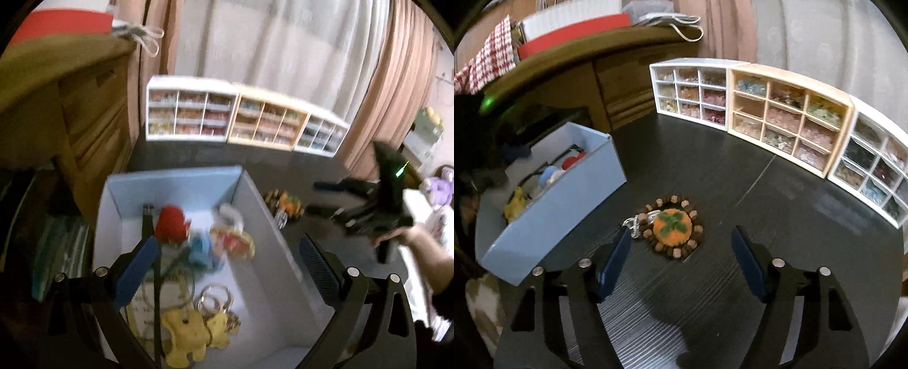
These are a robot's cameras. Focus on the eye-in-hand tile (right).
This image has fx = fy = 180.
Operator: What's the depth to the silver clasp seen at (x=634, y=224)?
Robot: The camera is 159 millimeters from the silver clasp seen at (x=634, y=224).
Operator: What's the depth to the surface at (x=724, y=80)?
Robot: The camera is 235 millimeters from the surface at (x=724, y=80).
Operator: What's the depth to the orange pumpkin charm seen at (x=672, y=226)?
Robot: The camera is 148 millimeters from the orange pumpkin charm seen at (x=672, y=226).
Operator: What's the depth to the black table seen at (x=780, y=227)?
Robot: The camera is 154 millimeters from the black table seen at (x=780, y=227).
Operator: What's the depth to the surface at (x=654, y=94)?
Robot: The camera is 346 millimeters from the surface at (x=654, y=94).
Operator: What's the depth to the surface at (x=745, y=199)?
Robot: The camera is 186 millimeters from the surface at (x=745, y=199).
